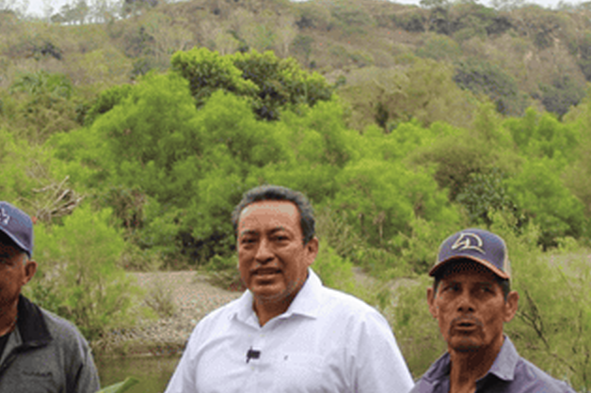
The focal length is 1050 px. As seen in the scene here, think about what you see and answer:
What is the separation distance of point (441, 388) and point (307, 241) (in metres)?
0.65

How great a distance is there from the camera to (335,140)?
106ft

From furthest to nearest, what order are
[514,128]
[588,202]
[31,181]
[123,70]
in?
[123,70]
[514,128]
[588,202]
[31,181]

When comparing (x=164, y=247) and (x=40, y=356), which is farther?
(x=164, y=247)

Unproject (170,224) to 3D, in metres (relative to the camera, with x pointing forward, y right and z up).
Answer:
(30.08, -3.57, -0.81)

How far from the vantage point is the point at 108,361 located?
20.5 metres

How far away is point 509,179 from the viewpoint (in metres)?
35.6

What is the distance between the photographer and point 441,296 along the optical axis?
91.0 inches

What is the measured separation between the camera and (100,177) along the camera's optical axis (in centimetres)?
3191

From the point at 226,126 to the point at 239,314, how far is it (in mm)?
29938

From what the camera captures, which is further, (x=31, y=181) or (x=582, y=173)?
(x=582, y=173)

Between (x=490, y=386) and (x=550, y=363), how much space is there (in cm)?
1091

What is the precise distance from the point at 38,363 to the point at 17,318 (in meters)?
0.14

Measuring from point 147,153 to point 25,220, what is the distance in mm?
30389

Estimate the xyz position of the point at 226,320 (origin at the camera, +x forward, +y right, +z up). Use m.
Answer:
(2.74, -0.18, -0.33)

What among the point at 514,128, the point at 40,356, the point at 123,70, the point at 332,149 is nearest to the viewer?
the point at 40,356

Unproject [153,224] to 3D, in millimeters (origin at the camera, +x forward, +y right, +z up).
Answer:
(30069, -4048, -810)

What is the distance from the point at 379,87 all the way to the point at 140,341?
3307cm

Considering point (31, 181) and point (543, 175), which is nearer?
point (31, 181)

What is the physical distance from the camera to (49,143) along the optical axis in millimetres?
34737

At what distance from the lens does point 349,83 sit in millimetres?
59772

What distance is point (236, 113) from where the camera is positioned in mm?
32508

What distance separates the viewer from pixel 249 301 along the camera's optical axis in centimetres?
274
